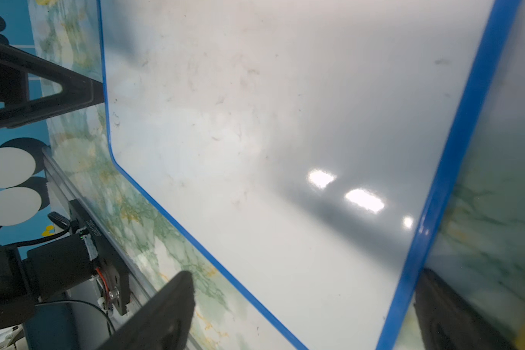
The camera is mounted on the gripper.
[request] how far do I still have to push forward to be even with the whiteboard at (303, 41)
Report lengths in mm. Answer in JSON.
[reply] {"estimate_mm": 49}
